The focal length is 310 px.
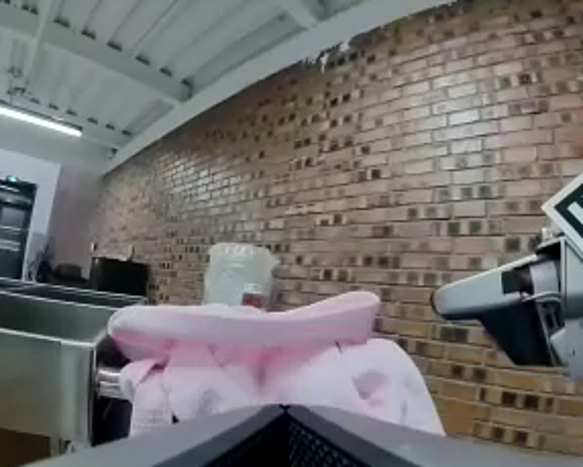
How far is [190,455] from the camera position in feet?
0.21

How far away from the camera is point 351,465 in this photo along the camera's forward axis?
0.219 feet

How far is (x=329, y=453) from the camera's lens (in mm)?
75

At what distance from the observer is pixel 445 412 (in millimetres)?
969

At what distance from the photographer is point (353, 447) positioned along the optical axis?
7.1 centimetres

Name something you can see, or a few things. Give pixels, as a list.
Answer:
- garment (255,351)

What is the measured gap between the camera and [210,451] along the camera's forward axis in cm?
6.8

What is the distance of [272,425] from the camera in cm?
8.8

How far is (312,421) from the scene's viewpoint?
0.09 meters
